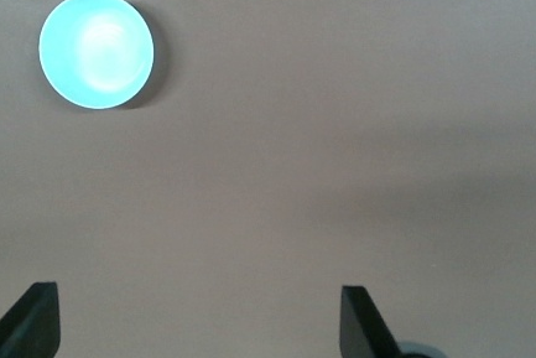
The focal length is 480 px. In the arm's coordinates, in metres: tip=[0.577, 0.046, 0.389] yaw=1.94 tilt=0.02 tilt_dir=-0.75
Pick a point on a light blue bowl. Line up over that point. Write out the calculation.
Light blue bowl: pixel (97, 40)
Spot straight below the gripper: (230, 131)
Offset right in the picture ≈ -0.148 m
Offset up in the picture ≈ 0.105 m
Picture right, in the arm's axes = (cos(yaw), sin(yaw)) = (cos(1.94), sin(1.94)) = (-0.361, 0.933)
Picture up, in the arm's axes = (-sin(yaw), cos(yaw)) = (-0.933, -0.361)
Move = offset right × picture right + offset up × picture up = -0.148 × (-0.361, 0.933) + 0.105 × (-0.933, -0.361) = (-0.045, -0.176) m
New position = tip + move = (0.577, 0.046) + (-0.045, -0.176) = (0.532, -0.130) m
Length of the move = √((-0.045)² + (-0.176)²) = 0.182 m
Already lined up (within 0.02 m)? 0.182 ≥ 0.02, so no
